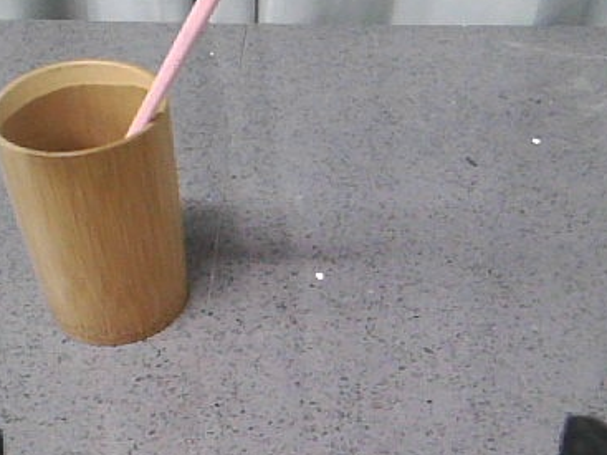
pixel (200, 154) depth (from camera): 566 millimetres
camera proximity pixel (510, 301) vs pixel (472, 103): Pixel (510, 301)
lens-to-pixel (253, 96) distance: 620 millimetres
